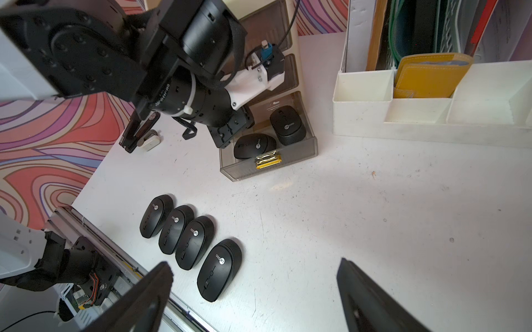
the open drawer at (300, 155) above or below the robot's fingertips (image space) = above
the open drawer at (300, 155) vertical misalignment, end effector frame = down 6.3 cm
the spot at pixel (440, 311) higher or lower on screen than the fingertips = lower
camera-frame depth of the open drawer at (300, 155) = 37.6 cm
